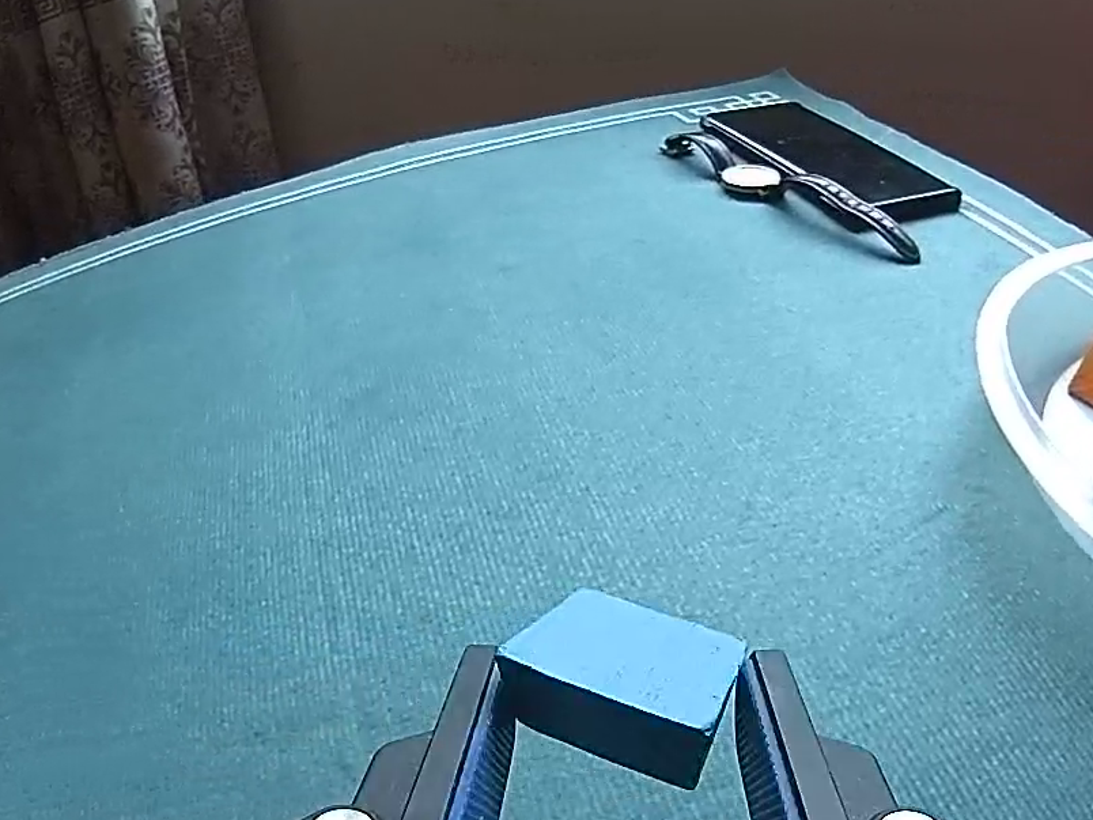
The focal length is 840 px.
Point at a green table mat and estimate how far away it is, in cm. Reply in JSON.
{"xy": [208, 483], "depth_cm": 27.2}
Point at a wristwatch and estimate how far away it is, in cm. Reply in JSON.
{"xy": [753, 181], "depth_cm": 41.4}
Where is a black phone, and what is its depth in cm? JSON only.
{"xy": [835, 157], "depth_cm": 43.2}
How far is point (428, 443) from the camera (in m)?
0.280
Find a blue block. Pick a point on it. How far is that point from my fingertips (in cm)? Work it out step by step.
Where the fingertips would meet: at (616, 671), depth ≈ 13.1 cm
Blue block: at (623, 679), depth ≈ 10.6 cm
Ahead = object depth − fingertip depth = 10.6 − 13.1 = -2.5 cm
Right of the fingertips ≈ 0.1 cm
Down from the fingertips ≈ -0.6 cm
Straight-line distance = √(ahead² + right² + down²) = √((-2.5)² + 0.1² + (-0.6)²) = 2.6 cm
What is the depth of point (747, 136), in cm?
46.1
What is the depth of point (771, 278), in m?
0.352
